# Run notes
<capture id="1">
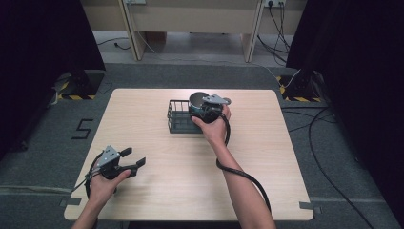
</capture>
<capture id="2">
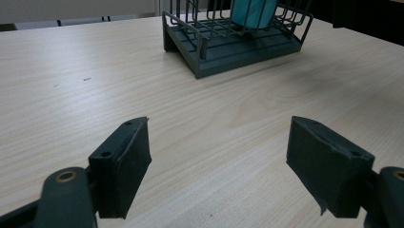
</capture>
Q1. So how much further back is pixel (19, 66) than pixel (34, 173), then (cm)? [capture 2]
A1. 10.6 centimetres

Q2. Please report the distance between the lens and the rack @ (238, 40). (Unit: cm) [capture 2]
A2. 32.2 centimetres

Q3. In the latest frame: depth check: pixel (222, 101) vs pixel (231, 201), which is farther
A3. pixel (222, 101)

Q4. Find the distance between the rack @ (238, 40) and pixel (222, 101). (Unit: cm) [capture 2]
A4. 13.4 centimetres

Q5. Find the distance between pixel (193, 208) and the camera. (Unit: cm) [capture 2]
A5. 14.4 centimetres

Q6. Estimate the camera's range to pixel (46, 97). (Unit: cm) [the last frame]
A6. 21.7 centimetres

